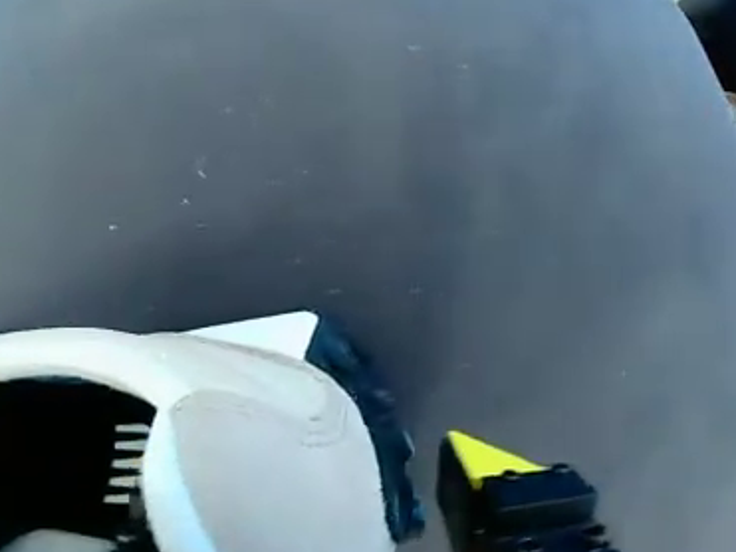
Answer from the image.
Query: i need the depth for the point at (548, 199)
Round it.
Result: About 0.17 m
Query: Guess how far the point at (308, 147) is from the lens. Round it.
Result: About 0.17 m
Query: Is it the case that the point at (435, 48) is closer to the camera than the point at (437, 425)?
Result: No
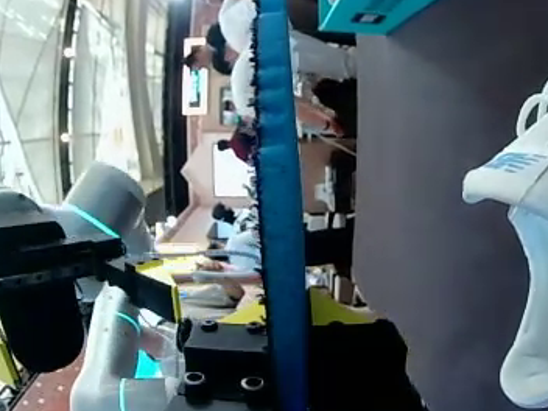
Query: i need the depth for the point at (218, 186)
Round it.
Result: About 6.80 m
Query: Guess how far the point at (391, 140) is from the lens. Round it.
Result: About 0.62 m
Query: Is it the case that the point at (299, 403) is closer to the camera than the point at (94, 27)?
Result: Yes
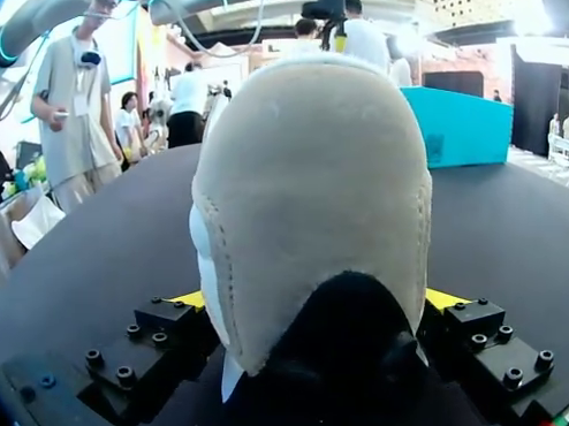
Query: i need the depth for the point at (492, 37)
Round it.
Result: About 2.99 m
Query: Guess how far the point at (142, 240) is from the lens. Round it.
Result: About 0.23 m
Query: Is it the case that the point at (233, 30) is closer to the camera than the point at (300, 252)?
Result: No
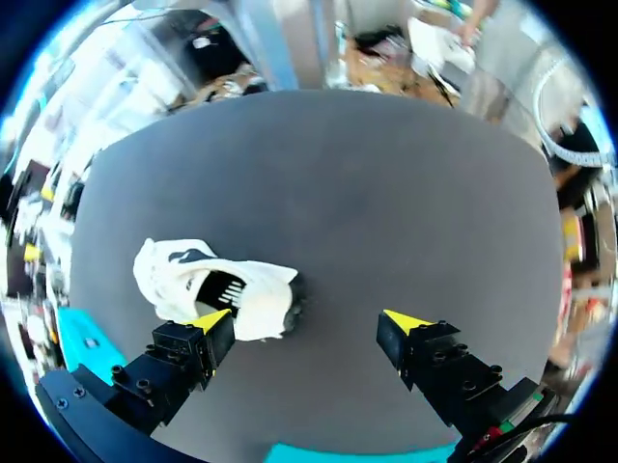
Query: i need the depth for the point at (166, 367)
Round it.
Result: About 0.05 m
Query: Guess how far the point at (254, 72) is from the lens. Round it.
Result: About 1.37 m
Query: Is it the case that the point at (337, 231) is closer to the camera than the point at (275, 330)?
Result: No
